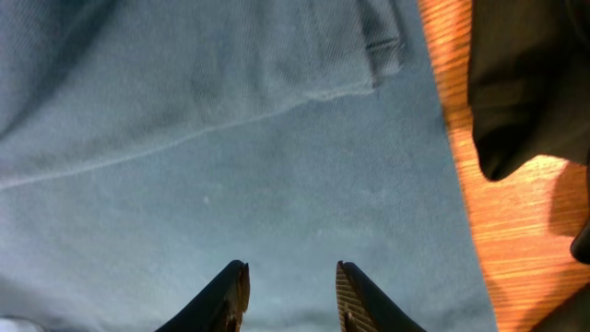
Operator: How far in front of the tool tip does the fabric at pixel 164,183 sit along the gripper's axis, ignoring sideways offset, in inches?
Robot: 3.9
Operator: distance left right from fingers to the fabric at pixel 164,183, in inches? Count left as positive.
Robot: +3.3
